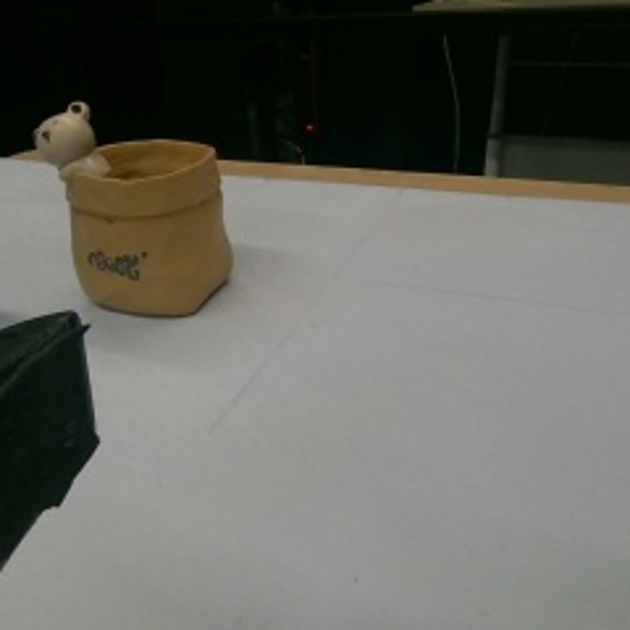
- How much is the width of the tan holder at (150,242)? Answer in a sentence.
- To fit around the tan holder at (150,242), the fingers should spread 77mm.
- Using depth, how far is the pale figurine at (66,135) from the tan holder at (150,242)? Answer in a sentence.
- Taking depth into account, the pale figurine at (66,135) and the tan holder at (150,242) are 62mm apart.
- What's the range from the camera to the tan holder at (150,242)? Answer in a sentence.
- The z-distance from the camera to the tan holder at (150,242) is 279mm.
